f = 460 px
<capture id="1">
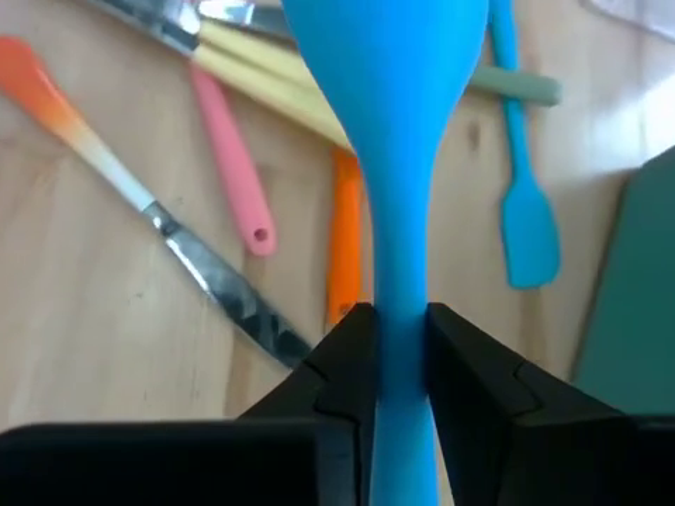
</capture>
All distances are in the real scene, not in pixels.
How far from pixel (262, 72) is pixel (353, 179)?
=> roughly 2.9 inches
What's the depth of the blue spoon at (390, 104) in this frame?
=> roughly 3.8 inches
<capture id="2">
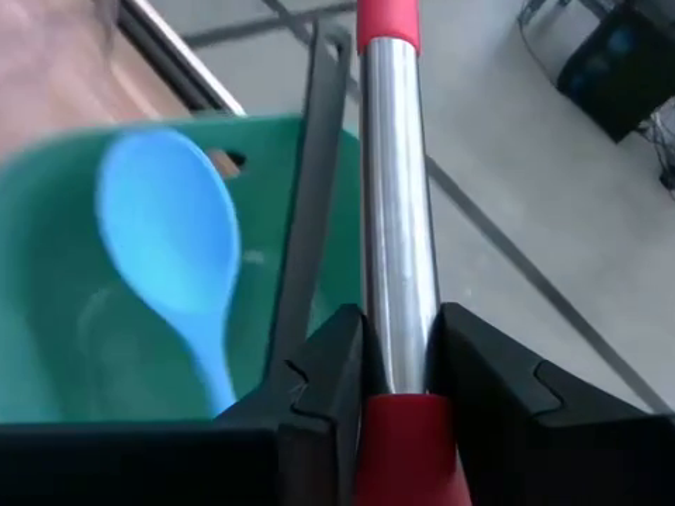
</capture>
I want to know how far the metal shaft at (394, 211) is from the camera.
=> roughly 4.0 inches
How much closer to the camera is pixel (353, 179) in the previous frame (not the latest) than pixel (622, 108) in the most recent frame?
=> 78.0 inches
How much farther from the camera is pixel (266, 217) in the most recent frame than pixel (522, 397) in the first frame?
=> 9.1 inches
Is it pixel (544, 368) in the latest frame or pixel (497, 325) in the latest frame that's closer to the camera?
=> pixel (544, 368) in the latest frame
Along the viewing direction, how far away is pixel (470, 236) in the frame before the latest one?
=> roughly 10.5 inches
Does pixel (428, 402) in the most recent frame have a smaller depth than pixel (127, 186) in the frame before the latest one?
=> yep
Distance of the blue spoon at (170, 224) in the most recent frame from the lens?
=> roughly 8.3 inches
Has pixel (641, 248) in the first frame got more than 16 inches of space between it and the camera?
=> nope
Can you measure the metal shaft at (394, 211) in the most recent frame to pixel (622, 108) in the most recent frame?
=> roughly 105.0 inches
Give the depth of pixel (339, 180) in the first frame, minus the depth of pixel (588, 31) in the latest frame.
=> -99.1 inches
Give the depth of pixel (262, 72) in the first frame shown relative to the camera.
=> roughly 9.6 inches
